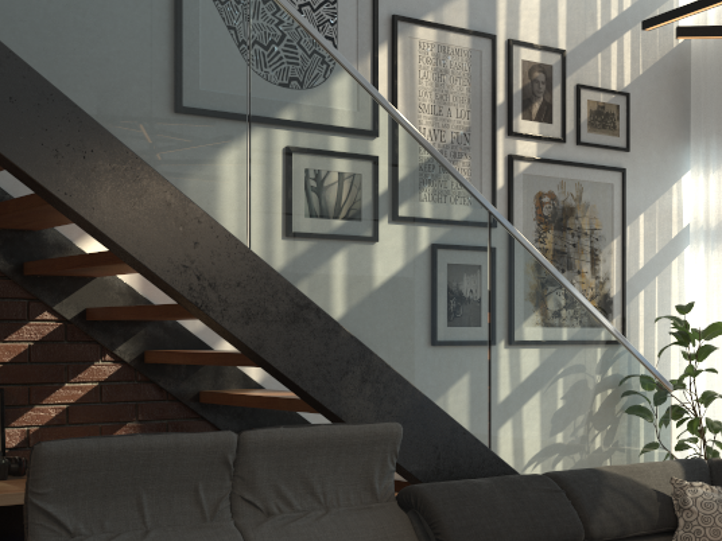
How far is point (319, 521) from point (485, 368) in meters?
1.03

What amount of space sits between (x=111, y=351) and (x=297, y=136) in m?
1.39

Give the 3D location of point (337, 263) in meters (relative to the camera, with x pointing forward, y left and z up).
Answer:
(4.17, 0.08, 0.02)

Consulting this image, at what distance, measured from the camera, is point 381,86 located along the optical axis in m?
5.75

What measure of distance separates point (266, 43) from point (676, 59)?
3.68 m

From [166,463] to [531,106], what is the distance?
11.2 feet

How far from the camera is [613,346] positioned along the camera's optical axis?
4.94 meters

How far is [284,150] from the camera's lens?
160 inches

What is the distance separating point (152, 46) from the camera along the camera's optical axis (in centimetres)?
381

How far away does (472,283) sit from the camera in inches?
178

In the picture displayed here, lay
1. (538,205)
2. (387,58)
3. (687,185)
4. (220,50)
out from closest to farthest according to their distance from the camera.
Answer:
1. (220,50)
2. (387,58)
3. (538,205)
4. (687,185)

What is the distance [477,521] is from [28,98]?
6.44 feet

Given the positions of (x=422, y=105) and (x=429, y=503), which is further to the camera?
(x=422, y=105)

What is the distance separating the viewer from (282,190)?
406 cm

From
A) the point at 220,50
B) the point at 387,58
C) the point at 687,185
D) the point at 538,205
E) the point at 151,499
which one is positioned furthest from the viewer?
the point at 687,185

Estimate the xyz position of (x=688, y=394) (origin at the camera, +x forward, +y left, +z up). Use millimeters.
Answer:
(6948, -1937, -734)

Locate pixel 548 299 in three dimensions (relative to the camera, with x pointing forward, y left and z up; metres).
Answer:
(4.74, -0.75, -0.12)

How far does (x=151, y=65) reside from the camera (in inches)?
150

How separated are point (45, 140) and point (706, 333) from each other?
4.07m

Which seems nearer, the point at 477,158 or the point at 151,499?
the point at 151,499

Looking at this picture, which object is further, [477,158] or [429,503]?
[477,158]

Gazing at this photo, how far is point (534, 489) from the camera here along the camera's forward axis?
425 cm

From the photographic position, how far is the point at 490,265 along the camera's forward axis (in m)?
4.58
